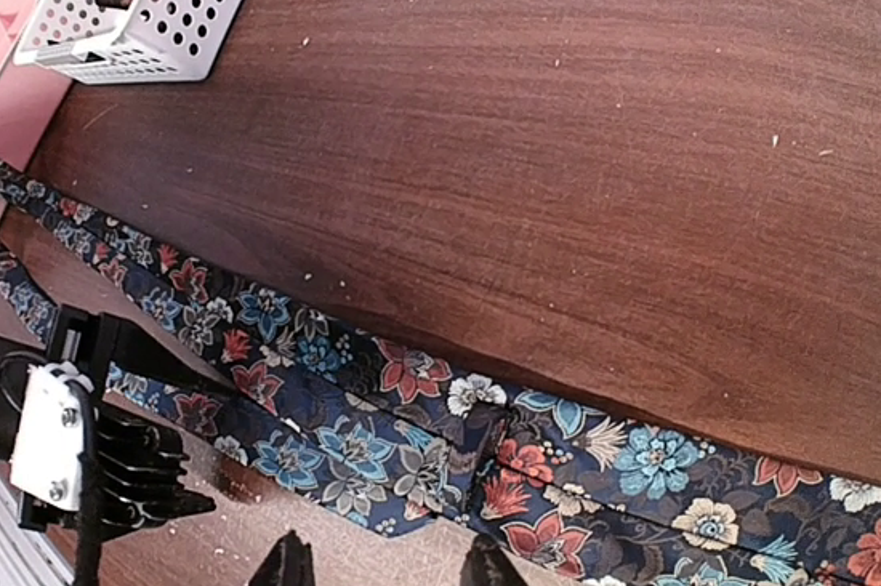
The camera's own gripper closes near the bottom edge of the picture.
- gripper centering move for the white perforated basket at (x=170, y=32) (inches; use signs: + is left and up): +5, +4
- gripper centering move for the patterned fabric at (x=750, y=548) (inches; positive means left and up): -5, -3
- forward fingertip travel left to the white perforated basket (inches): 11
